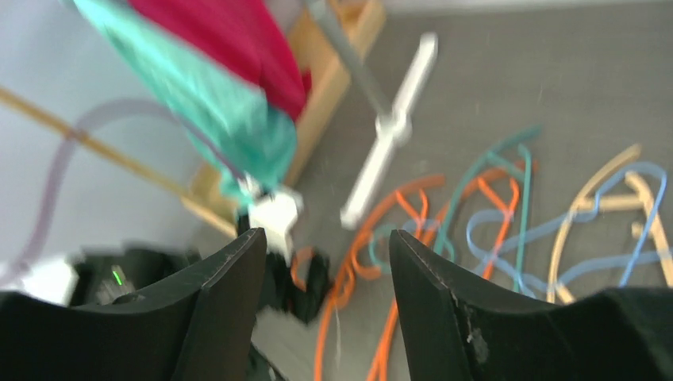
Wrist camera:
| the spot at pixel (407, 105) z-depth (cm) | 57 |
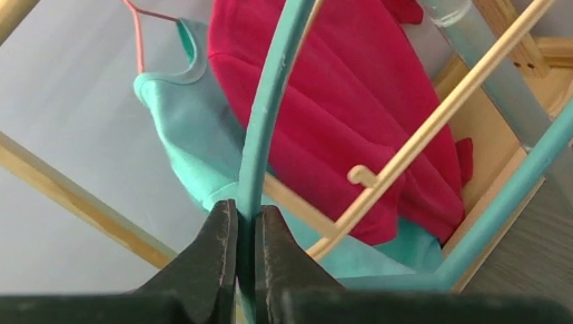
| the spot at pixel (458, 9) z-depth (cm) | 26 |
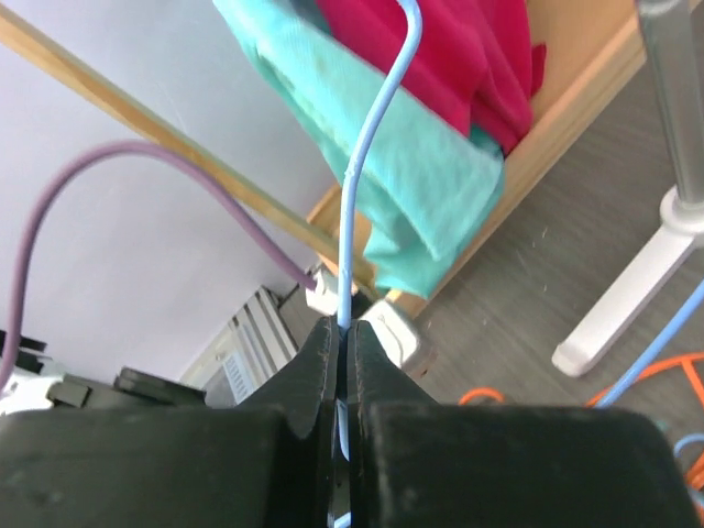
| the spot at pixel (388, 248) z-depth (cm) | 49 |
